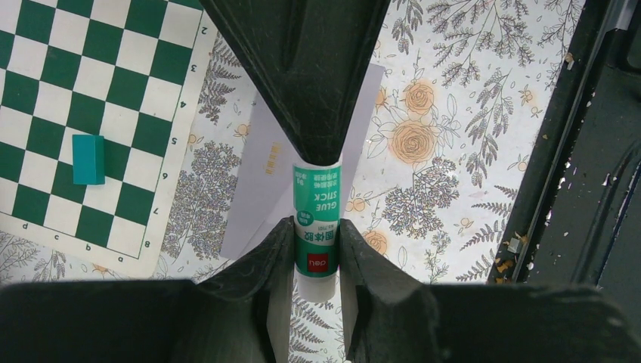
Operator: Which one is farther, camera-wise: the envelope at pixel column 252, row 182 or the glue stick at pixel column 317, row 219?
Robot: The envelope is the farther one.
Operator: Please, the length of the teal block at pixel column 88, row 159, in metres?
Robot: 0.050 metres.
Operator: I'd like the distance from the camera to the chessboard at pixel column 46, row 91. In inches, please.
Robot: The camera is 13.0 inches from the chessboard at pixel column 46, row 91.
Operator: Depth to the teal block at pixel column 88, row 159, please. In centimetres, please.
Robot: Close to 31.9 centimetres.
